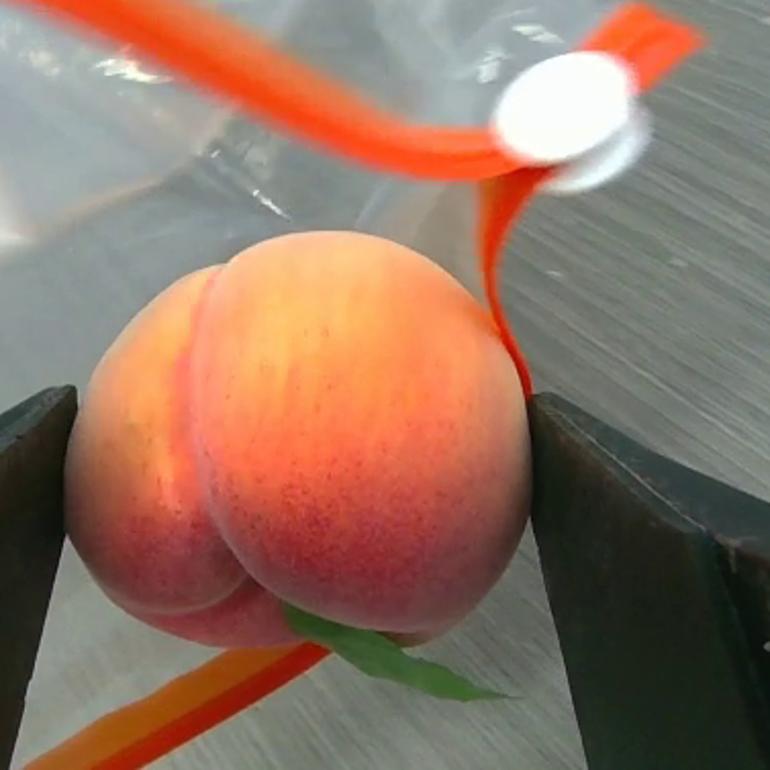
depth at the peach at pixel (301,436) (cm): 11
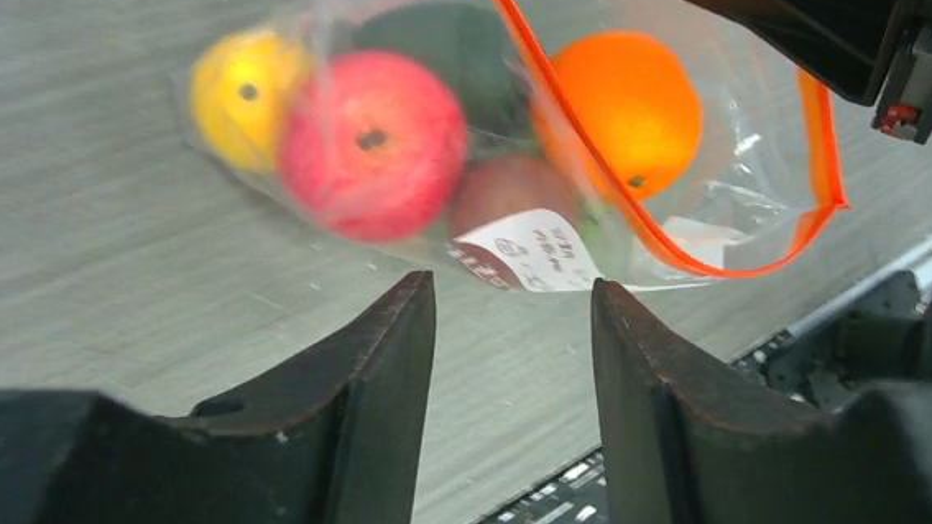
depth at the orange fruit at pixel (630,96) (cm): 26
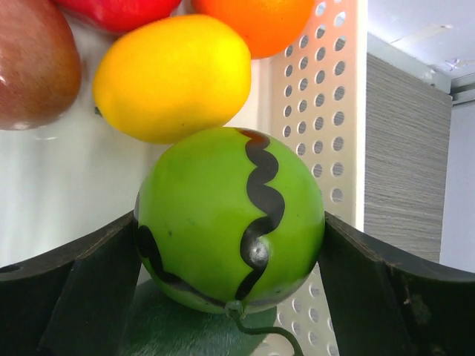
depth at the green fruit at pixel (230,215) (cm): 9
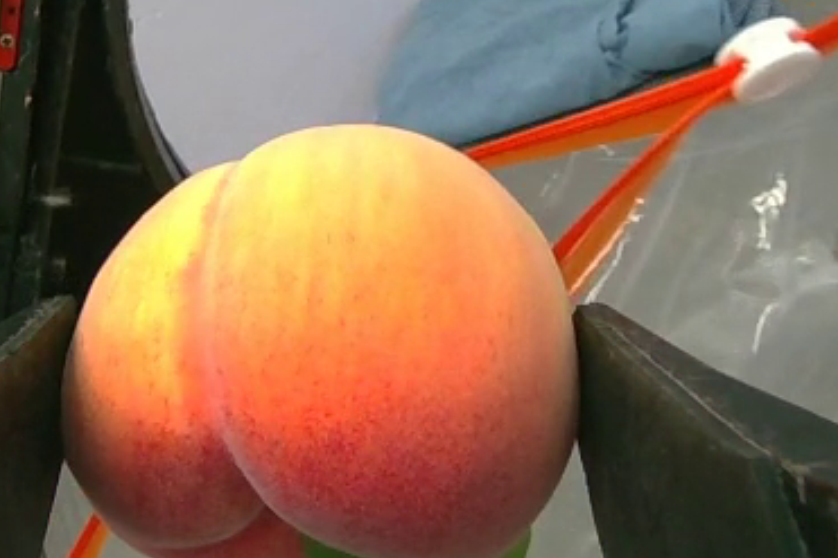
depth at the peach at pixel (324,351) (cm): 11
